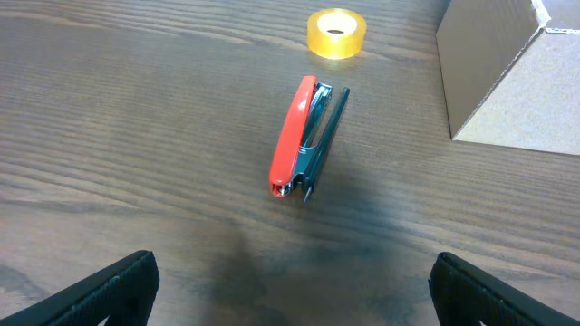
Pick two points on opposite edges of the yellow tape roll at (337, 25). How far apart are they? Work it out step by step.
Actual size ≈ 5.2 cm
Opposite edges: (307, 33), (364, 33)
Apparent size = 364 - 307 = 57 px
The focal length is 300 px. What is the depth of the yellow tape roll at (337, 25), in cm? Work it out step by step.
Depth = focal length * actual size / apparent size = 300 * 5.2 / 57 = 27.4 cm
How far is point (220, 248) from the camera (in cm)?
18.5
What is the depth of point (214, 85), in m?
0.26
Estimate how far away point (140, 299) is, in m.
0.09
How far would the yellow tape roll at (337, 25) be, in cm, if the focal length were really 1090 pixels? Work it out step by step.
Depth = focal length * actual size / apparent size = 1090 * 5.2 / 57 = 99.4 cm
